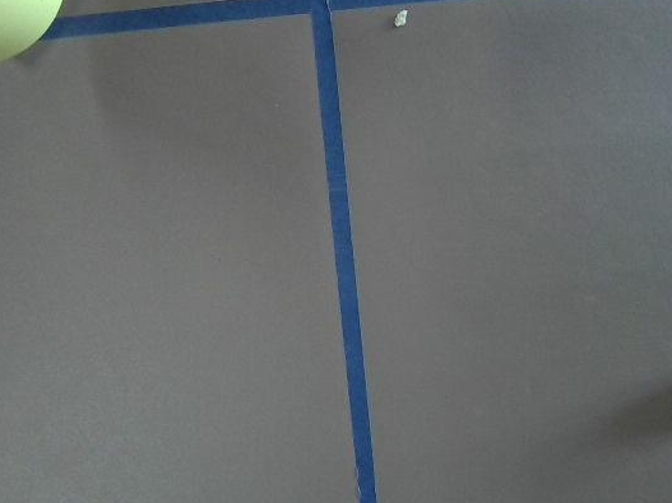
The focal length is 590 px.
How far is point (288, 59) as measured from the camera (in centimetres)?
29.3

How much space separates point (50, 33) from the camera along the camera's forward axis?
0.29 m

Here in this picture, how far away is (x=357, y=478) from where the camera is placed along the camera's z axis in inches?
13.19

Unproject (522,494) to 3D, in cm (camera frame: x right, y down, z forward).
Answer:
(10.5, 13.7, 33.6)

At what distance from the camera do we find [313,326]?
1.045 feet

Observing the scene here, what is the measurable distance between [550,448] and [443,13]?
24.0 cm

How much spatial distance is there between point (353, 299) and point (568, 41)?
0.556 feet

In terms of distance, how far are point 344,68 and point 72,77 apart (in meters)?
0.14

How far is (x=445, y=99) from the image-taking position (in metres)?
0.29

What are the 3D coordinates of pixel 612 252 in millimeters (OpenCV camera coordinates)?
(145, 1, 309)

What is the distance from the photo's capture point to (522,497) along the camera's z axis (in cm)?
33.6

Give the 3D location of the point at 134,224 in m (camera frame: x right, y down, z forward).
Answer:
(-0.105, -0.014, 0.309)

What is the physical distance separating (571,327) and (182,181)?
219 millimetres

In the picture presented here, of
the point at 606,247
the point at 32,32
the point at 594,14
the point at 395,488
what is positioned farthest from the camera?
the point at 395,488

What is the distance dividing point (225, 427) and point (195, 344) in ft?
0.16

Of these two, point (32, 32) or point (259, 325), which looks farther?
point (259, 325)

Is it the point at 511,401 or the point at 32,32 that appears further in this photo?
the point at 511,401

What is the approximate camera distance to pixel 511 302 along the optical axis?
1.033 ft

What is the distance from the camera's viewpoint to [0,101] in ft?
0.98

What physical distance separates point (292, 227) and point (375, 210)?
0.144 feet

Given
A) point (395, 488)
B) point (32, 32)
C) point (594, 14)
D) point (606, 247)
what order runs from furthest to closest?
1. point (395, 488)
2. point (606, 247)
3. point (594, 14)
4. point (32, 32)

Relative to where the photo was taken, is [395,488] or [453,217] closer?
[453,217]

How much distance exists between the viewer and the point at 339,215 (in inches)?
12.10
